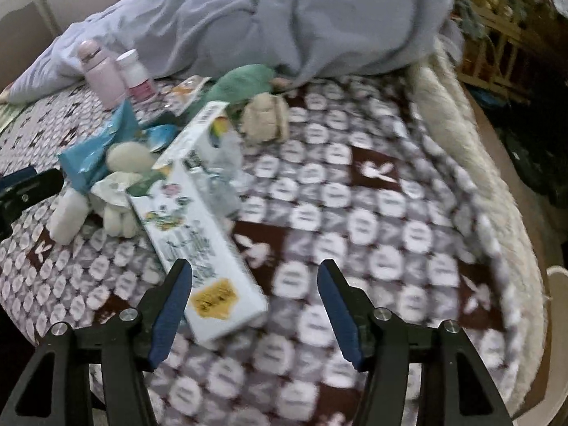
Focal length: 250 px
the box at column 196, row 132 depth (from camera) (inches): 9
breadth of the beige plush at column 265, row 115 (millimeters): 50
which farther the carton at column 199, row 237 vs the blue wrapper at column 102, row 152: blue wrapper
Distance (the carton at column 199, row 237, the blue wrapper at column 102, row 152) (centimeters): 19
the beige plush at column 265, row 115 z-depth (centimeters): 24
